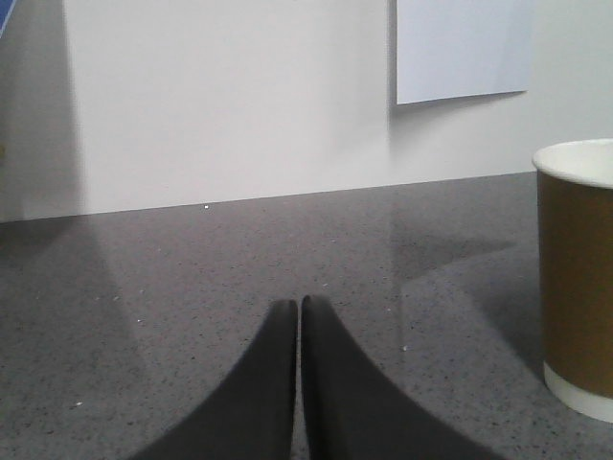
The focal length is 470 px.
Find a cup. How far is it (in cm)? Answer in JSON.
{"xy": [577, 287], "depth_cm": 23.2}
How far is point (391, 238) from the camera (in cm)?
48.9
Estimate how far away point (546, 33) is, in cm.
61.2
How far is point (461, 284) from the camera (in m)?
0.385
